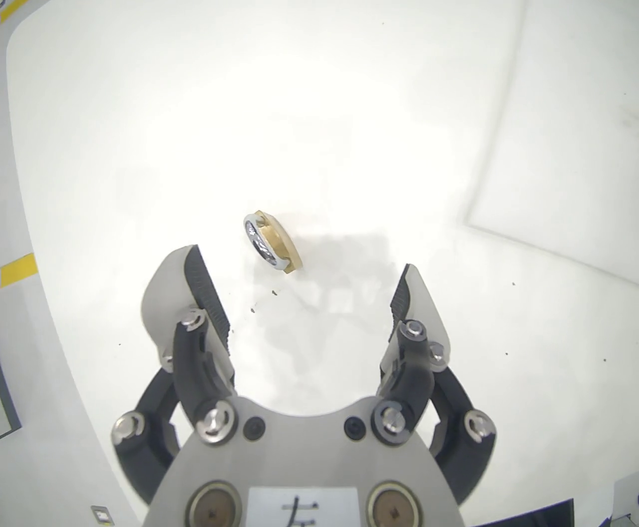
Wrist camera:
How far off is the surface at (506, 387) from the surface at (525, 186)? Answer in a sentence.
The estimated distance from the surface at (506, 387) to the surface at (525, 186) is 0.157 m.
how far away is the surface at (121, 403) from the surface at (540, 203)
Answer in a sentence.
Going straight from the surface at (540, 203) to the surface at (121, 403) covers 0.415 m.
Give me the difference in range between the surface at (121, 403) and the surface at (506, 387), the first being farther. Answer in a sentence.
With the surface at (506, 387) set to zero depth, the surface at (121, 403) sits at 0.049 m.
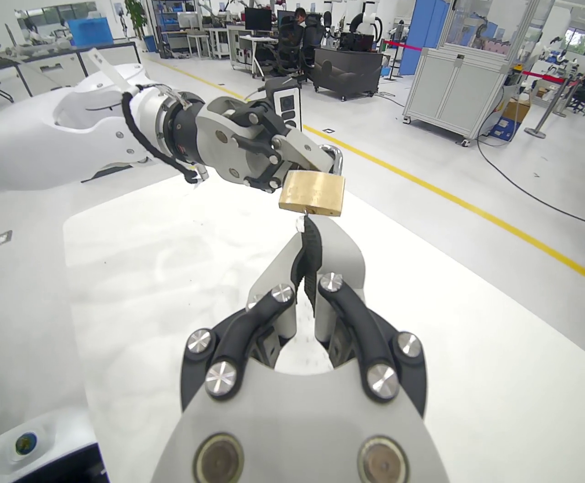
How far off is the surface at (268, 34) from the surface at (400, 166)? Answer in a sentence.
The estimated distance from the surface at (268, 34) to the surface at (400, 166) is 4.472 m.
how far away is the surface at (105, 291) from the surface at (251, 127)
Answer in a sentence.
Going straight from the surface at (251, 127) to the surface at (105, 291) covers 0.409 m.
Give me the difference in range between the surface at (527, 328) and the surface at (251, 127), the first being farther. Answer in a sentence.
With the surface at (251, 127) set to zero depth, the surface at (527, 328) sits at 0.154 m.
